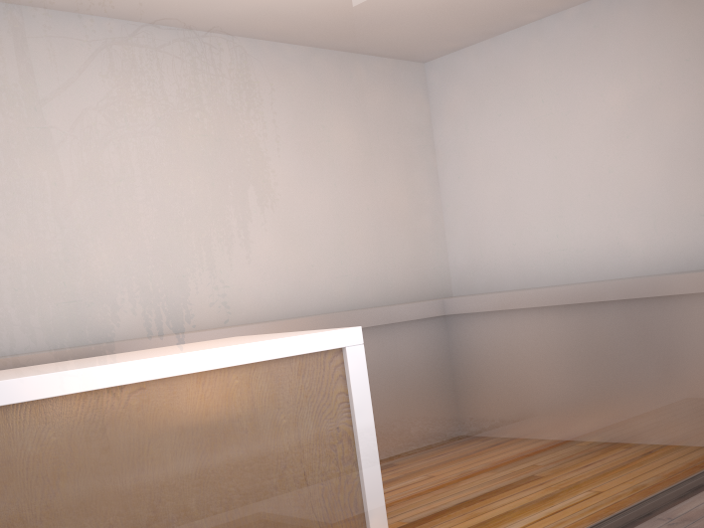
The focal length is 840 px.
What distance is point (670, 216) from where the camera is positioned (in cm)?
284

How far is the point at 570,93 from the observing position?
259 cm

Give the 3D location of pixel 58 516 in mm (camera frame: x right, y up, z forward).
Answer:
(-492, -458, 1727)

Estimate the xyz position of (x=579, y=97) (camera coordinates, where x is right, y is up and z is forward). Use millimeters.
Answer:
(675, 531, 2614)

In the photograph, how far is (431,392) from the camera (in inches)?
86.4

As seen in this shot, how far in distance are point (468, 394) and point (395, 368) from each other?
0.80 feet

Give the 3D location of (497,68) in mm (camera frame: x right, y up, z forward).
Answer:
(388, 556, 2428)

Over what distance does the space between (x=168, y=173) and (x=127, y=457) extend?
1.83 ft

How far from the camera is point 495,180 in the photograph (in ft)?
7.83

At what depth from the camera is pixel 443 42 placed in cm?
233

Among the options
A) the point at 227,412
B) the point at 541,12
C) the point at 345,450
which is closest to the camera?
the point at 227,412

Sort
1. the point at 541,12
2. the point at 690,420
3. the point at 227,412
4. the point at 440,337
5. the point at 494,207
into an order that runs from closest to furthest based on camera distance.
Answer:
the point at 227,412
the point at 440,337
the point at 494,207
the point at 541,12
the point at 690,420

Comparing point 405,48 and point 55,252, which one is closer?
point 55,252

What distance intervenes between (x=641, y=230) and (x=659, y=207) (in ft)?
0.46

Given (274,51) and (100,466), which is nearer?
(100,466)

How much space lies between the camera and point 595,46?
268 cm

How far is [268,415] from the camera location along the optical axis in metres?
1.96

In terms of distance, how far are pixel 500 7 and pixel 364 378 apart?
1129 mm

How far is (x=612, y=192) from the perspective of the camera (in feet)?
8.75

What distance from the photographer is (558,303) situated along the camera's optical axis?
248cm

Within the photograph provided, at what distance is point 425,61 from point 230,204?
0.67 m

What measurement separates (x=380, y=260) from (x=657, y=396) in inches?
46.9

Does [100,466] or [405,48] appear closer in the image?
[100,466]
